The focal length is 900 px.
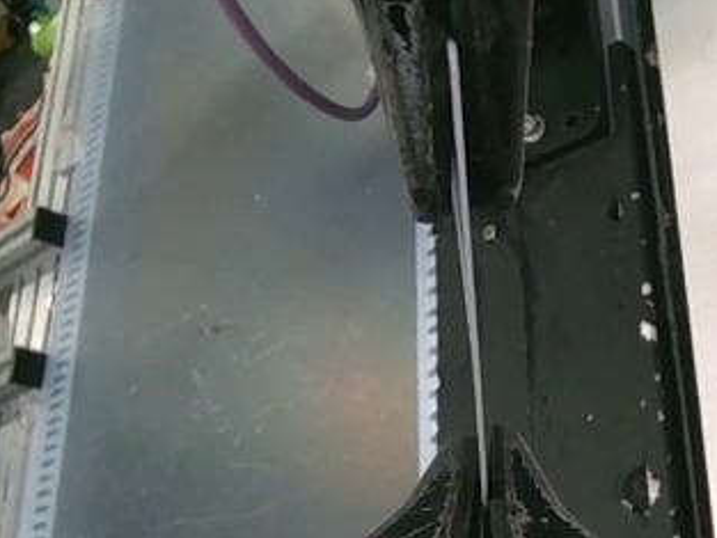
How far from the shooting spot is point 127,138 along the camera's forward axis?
744mm

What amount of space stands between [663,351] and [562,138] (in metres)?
0.12

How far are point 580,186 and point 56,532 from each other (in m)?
0.45

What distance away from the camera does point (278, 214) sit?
1.845 ft

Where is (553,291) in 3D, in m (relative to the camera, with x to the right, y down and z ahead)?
(0.086, 0.010, 0.391)

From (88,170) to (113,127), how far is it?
41 millimetres

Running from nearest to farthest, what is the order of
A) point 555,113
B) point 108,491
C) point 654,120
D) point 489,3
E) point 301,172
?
point 489,3 < point 654,120 < point 555,113 < point 301,172 < point 108,491

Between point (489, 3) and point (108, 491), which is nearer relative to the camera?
point (489, 3)

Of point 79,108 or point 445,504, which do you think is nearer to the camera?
point 445,504

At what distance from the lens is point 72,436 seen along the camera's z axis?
66.3 centimetres

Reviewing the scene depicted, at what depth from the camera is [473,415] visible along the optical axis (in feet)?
1.31

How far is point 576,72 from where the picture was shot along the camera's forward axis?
1.356ft

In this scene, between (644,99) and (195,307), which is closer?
(644,99)

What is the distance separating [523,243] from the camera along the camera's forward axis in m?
0.41

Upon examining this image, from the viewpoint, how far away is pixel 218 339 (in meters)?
0.57

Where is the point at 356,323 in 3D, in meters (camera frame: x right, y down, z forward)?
(0.000, 0.029, 0.480)

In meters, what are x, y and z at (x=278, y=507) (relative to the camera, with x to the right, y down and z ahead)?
(-0.041, 0.126, 0.479)

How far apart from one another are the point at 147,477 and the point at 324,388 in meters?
0.16

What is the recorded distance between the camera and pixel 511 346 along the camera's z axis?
1.294 feet

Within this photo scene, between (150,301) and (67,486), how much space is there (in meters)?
0.14

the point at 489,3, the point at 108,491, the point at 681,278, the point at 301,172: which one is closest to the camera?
the point at 489,3

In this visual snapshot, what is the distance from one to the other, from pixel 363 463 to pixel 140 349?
241mm

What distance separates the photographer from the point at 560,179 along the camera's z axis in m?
0.41
